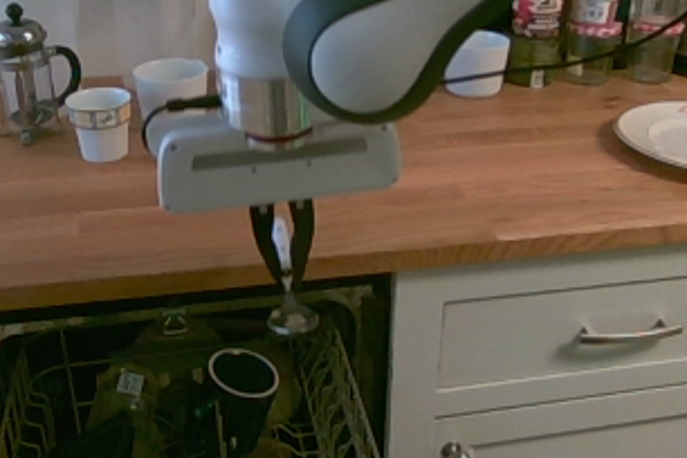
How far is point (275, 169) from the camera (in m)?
0.719
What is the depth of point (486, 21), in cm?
52.6
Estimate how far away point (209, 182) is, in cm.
71.3
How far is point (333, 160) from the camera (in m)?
0.724
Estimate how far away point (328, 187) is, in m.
0.733
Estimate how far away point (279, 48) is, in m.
0.639
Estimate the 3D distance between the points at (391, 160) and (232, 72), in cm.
15.3
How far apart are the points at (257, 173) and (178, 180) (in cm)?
6.2
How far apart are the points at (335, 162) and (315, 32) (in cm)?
19.9
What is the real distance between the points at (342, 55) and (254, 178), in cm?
20.7
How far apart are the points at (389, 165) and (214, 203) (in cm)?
14.5
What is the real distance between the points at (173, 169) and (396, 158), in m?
0.178
